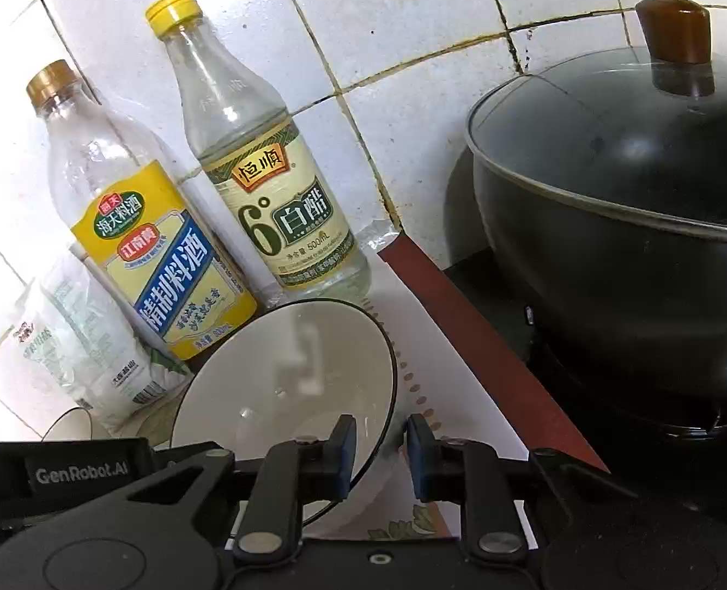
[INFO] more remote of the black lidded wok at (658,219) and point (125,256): Point (125,256).
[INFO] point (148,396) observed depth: 0.296 meters.
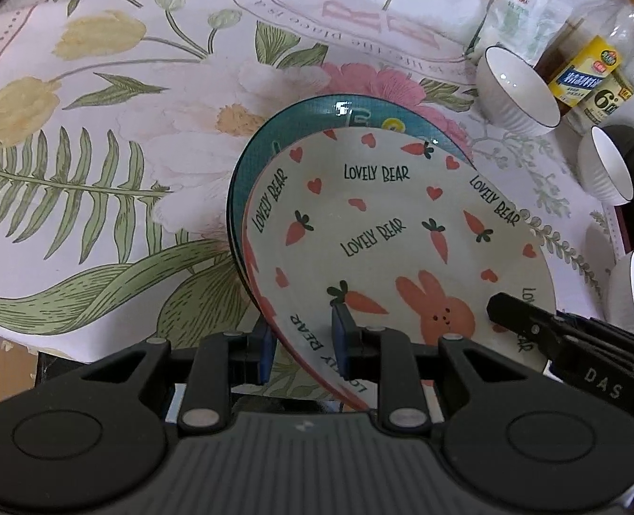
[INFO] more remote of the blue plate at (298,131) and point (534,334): The blue plate at (298,131).
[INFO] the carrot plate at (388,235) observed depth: 0.205 meters.
